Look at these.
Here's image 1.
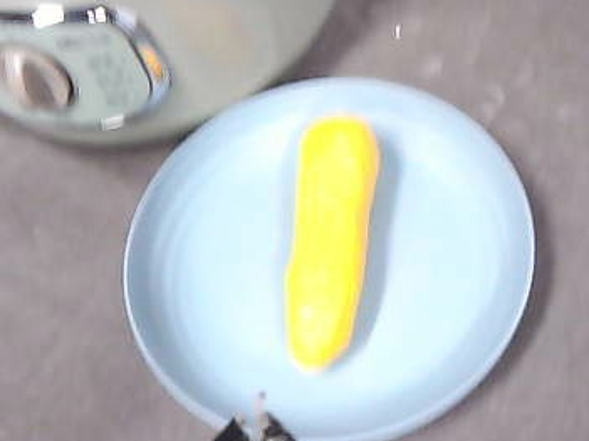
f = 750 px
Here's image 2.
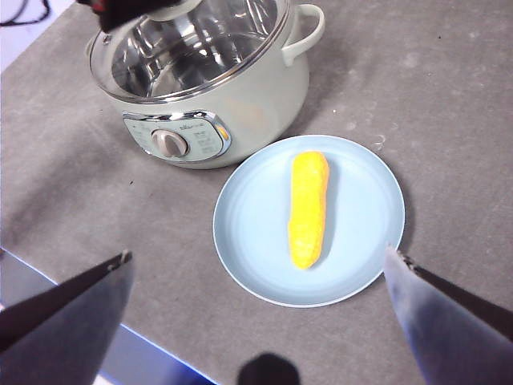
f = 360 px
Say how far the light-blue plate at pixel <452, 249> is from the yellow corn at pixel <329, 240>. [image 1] 6.6 cm
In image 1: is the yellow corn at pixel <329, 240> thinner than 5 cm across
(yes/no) yes
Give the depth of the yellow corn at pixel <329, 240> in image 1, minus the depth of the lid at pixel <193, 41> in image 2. -16.3 cm
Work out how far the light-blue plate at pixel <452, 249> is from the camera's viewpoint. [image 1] 37.8 cm
